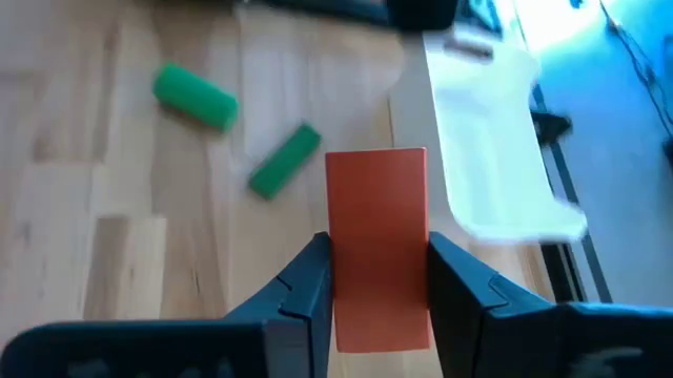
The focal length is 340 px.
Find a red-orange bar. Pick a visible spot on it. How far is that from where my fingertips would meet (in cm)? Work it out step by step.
Where the fingertips would meet: at (376, 246), depth ~ 10.9 cm
Red-orange bar: at (376, 190), depth ~ 10.1 cm
Forward = object depth - fingertip depth = 10.1 - 10.9 = -0.8 cm
Right of the fingertips ~ -0.1 cm
Down from the fingertips ~ -1.8 cm
Distance = sqrt(forward**2 + right**2 + down**2) = sqrt((-0.8)**2 + (-0.1)**2 + (-1.8)**2) = 2.0 cm
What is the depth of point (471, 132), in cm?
39.1
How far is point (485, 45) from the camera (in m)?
0.344
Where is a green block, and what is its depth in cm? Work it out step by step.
Location: (281, 164)
Edge pixels: (257, 192), (313, 129)
Apparent span = sqrt((313 - 257)**2 + (192 - 129)**2) = 84 px
True span ~ 7.5 cm
Distance from the camera = focal length * true span / apparent span = 340 * 7.5 / 84 = 30.4 cm
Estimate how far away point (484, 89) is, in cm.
39.5
